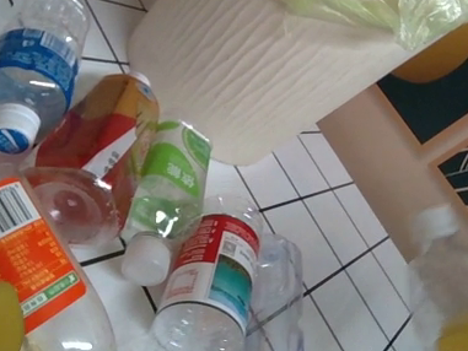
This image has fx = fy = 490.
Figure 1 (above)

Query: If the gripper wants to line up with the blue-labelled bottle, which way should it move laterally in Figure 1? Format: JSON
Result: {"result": "left"}
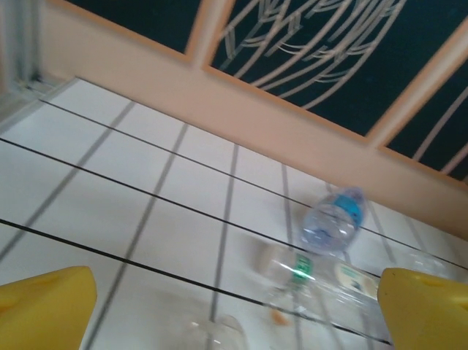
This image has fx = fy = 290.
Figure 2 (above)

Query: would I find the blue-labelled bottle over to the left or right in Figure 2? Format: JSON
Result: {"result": "right"}
